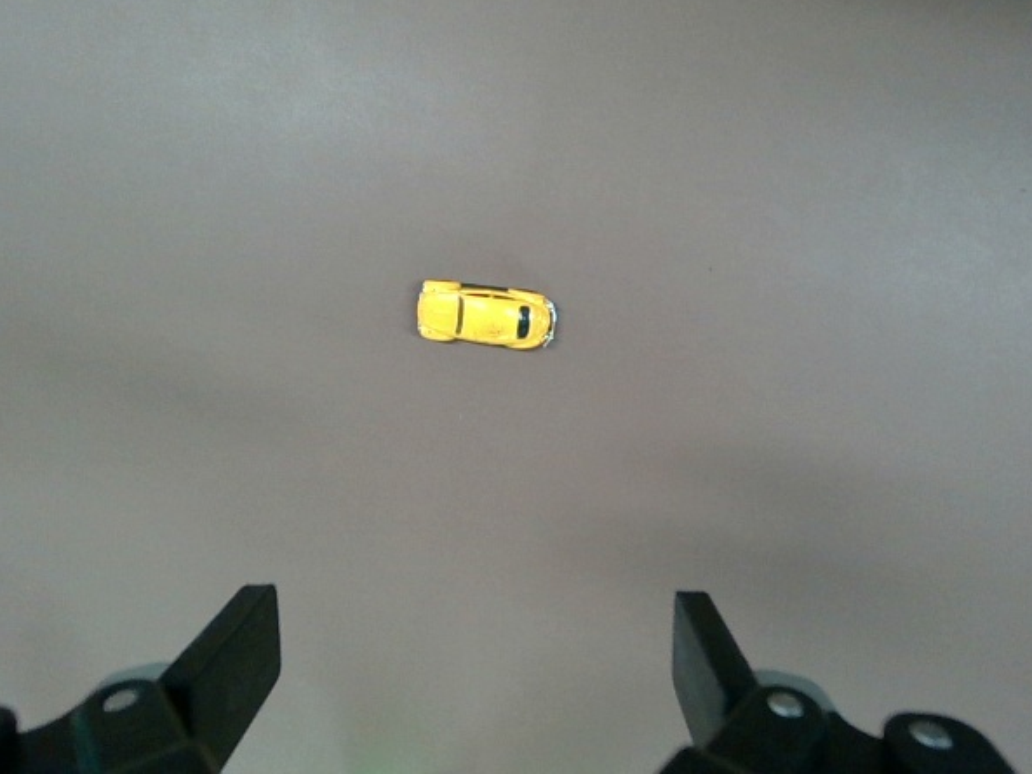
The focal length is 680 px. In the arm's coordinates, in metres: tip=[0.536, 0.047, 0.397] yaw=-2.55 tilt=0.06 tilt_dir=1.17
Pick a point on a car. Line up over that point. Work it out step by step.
Car: at (505, 317)
Going straight down, the gripper lands at: (534, 358)
Offset right in the image ≈ -0.020 m
Offset up in the image ≈ 0.038 m
Image right, in the arm's axes = (cos(yaw), sin(yaw)) = (cos(-2.55), sin(-2.55)) = (-0.830, -0.558)
Image up, in the arm's axes = (-sin(yaw), cos(yaw)) = (0.558, -0.830)
Move = offset right · image right + offset up · image up = -0.020 · (-0.830, -0.558) + 0.038 · (0.558, -0.830) = (0.038, -0.020) m
New position = tip + move = (0.536, 0.047) + (0.038, -0.020) = (0.574, 0.027) m
Length of the move = √(0.038² + (-0.020)²) = 0.043 m
Lined up already (within 0.02 m)? 0.043 ≥ 0.02, so no
